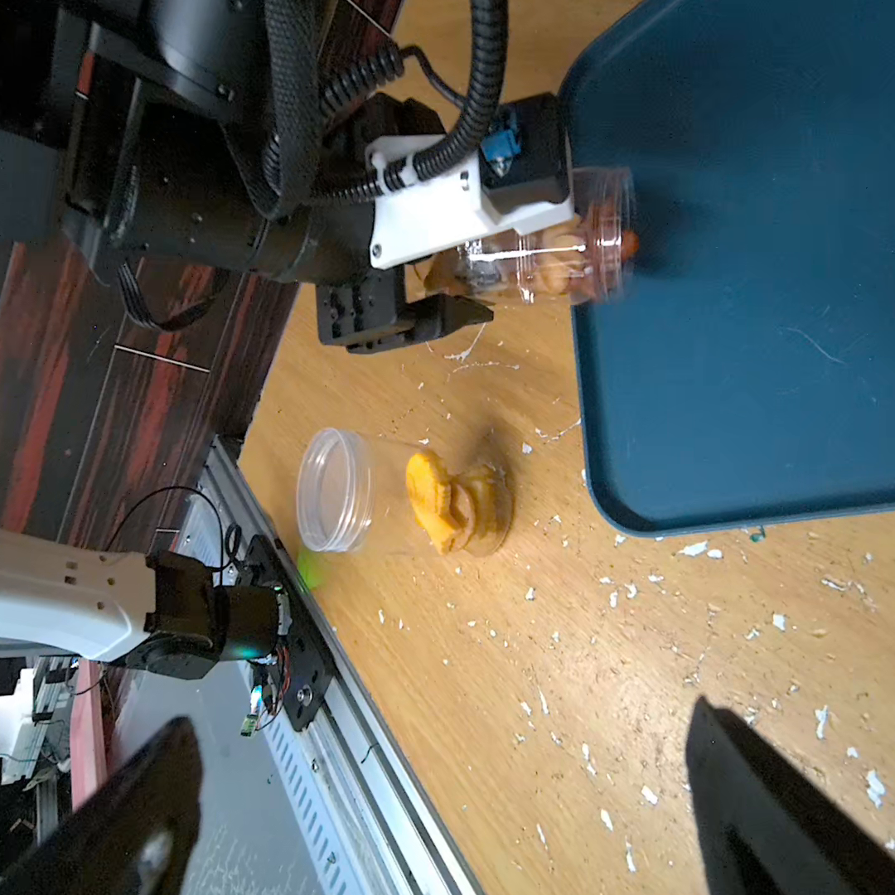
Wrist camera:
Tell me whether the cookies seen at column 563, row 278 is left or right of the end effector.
Right

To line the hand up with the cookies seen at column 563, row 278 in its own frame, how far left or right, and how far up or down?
Right 5.8 centimeters; up 2.8 centimeters

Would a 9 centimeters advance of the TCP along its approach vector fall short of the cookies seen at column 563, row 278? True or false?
True

